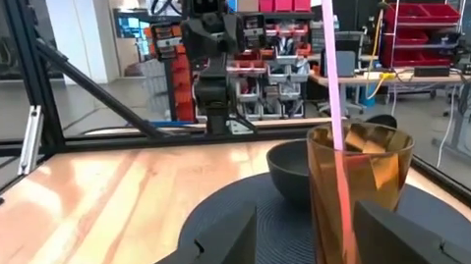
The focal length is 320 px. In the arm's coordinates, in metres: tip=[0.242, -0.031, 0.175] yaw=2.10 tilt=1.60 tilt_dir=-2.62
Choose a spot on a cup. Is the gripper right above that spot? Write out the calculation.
Cup: pixel (374, 159)
Where the gripper would land: below the picture
Gap right in the picture ≈ 0.064 m
Gap up in the picture ≈ 0.126 m
Picture right, in the arm's axes = (cos(yaw), sin(yaw)) = (cos(2.10), sin(2.10)) = (-0.505, 0.863)
Picture up, in the arm's axes = (-sin(yaw), cos(yaw)) = (-0.863, -0.505)
Move = gap right · picture right + gap up · picture up = 0.064 · (-0.505, 0.863) + 0.126 · (-0.863, -0.505) = (-0.141, -0.008) m
New position = tip + move = (0.242, -0.031) + (-0.141, -0.008) = (0.101, -0.039) m
Distance to move = √((-0.141)² + (-0.008)²) = 0.141 m
Lined up (within 0.02 m)? 0.141 ≥ 0.02, so no
